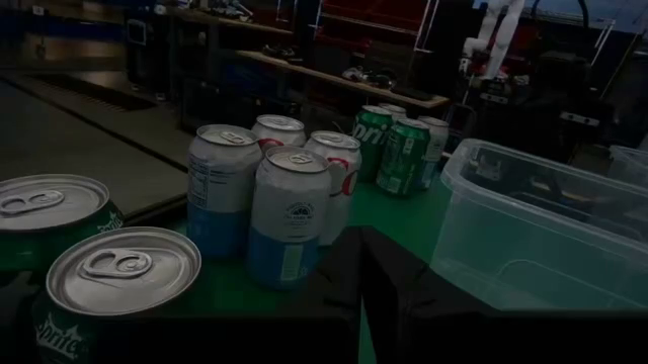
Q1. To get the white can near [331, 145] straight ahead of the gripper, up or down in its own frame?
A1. down

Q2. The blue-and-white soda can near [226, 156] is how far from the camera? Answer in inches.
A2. 11.4 inches

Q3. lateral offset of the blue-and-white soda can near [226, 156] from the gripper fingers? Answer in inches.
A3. left: 3.9 inches

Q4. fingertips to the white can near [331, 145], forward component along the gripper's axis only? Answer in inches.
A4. 9.4 inches

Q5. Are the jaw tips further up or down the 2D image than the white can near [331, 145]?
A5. down

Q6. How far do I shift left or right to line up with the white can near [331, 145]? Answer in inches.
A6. left: 0.2 inches

